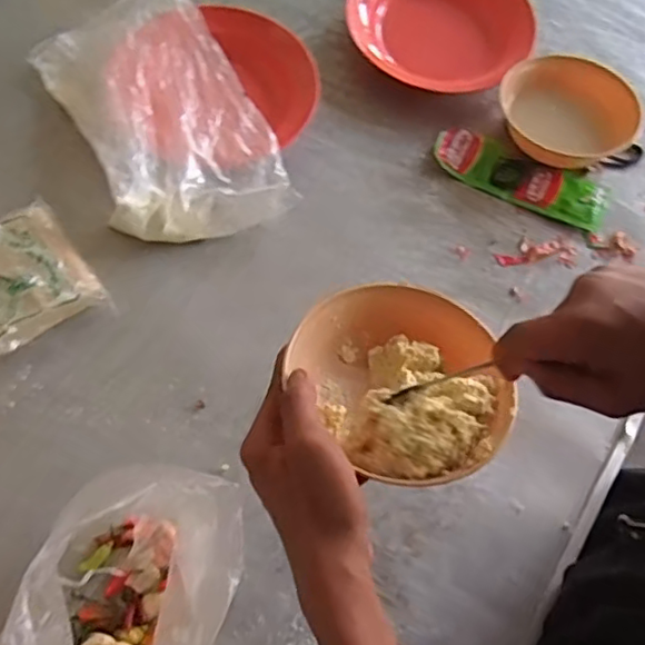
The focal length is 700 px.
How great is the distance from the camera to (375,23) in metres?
0.76

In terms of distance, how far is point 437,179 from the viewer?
28.32 inches

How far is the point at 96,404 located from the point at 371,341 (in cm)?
25.1

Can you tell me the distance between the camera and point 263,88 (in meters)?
0.74

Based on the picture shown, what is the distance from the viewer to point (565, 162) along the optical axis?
0.74m

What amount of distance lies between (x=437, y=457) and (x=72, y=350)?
0.35 meters

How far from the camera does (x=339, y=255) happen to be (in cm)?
67.5

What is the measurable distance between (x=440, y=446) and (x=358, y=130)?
0.44 metres

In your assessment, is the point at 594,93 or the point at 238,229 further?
the point at 594,93

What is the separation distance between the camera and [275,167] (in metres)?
0.67

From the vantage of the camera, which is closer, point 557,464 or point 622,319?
point 622,319

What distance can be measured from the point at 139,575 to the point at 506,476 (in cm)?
30.6

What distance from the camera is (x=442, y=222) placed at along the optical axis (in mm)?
700

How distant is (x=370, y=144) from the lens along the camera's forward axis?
2.458 ft

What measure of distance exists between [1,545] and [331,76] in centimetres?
55.3

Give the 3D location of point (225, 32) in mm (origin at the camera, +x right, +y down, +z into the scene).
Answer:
(-104, -311, 742)

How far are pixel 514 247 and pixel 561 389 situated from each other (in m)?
0.34

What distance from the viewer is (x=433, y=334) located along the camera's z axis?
0.48 meters

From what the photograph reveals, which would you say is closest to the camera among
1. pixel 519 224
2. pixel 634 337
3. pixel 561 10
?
pixel 634 337

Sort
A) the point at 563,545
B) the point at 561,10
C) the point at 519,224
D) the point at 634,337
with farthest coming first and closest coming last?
the point at 561,10, the point at 519,224, the point at 563,545, the point at 634,337

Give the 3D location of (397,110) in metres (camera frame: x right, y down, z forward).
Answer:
(0.084, -0.237, 0.770)

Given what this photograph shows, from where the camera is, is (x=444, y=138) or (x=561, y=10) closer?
(x=444, y=138)

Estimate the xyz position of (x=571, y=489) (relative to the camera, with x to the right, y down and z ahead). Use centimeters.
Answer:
(21.2, 14.2, 59.2)
